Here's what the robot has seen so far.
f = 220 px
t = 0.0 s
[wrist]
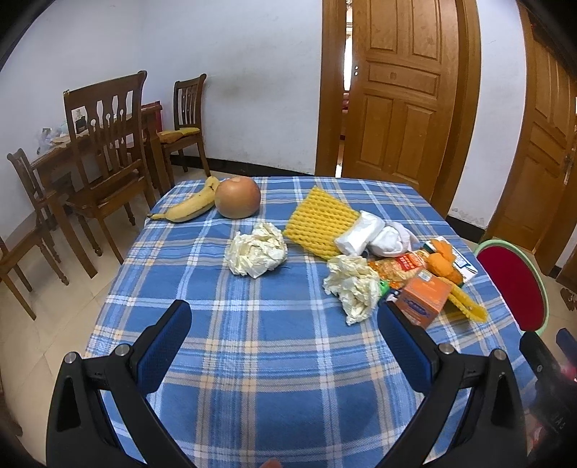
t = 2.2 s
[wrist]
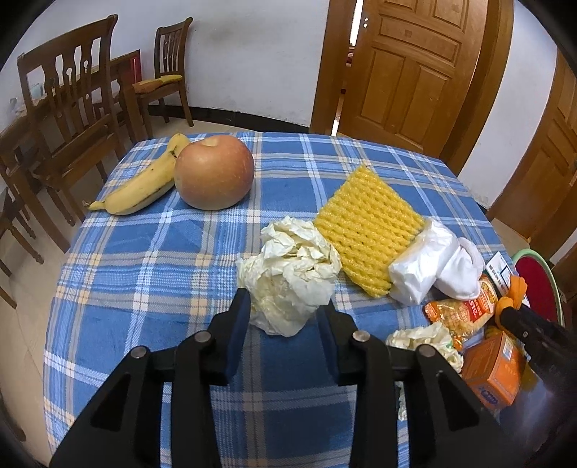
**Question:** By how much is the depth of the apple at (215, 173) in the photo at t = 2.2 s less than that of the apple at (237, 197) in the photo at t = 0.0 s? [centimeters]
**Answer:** 15.1 cm

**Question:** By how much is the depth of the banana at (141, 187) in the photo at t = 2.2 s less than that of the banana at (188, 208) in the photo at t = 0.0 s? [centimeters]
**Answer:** 15.2 cm

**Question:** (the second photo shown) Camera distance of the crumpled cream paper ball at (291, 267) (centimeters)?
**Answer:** Approximately 10.9 cm

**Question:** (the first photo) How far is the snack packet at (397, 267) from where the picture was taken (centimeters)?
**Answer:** Approximately 24.3 cm

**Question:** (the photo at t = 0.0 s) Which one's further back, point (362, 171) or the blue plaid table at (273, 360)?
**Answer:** Point (362, 171)

